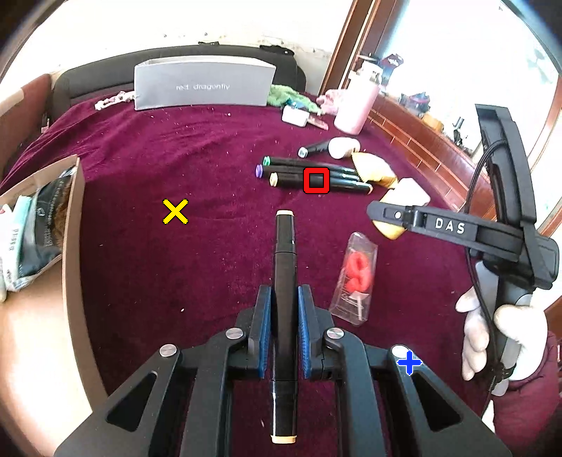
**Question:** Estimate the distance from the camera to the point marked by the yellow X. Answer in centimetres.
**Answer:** 18.2 centimetres.

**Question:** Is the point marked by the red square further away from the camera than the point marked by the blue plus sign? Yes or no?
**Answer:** Yes.

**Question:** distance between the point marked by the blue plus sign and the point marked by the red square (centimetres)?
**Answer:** 22.0 centimetres.

